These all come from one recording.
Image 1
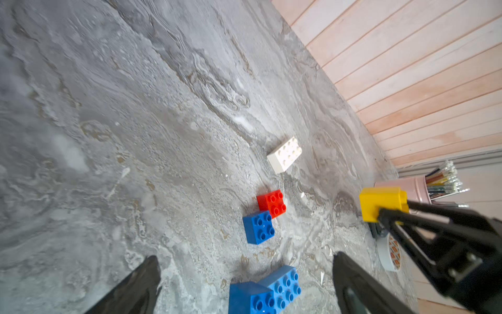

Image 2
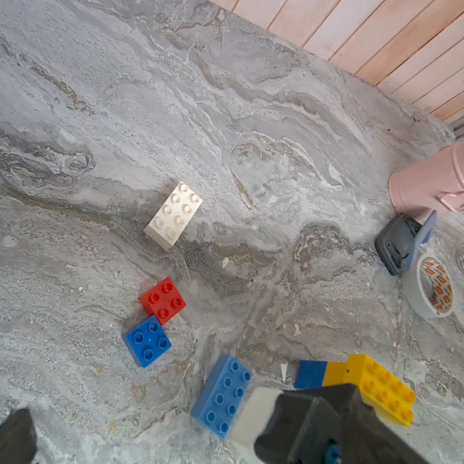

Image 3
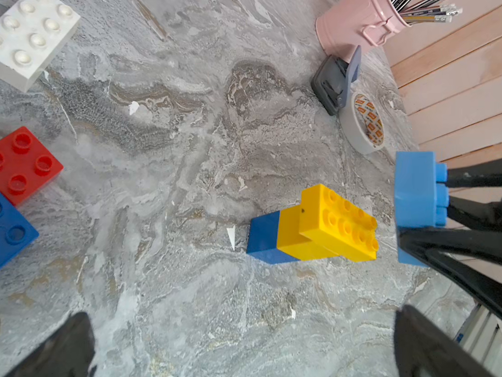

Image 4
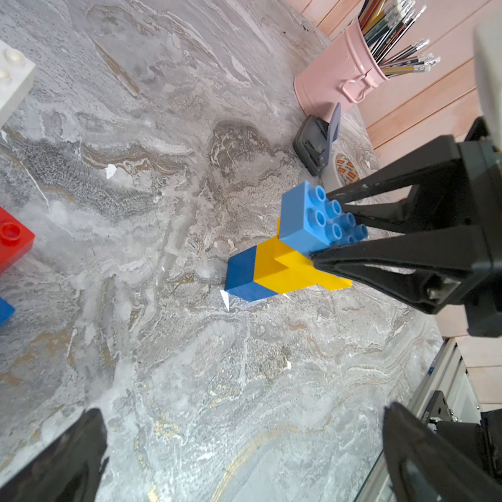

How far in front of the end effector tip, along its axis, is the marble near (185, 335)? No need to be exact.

10 cm

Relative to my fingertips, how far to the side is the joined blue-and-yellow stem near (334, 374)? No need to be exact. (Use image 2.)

14 cm to the right

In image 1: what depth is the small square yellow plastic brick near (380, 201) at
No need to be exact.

20 cm

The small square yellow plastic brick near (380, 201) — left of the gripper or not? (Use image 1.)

no

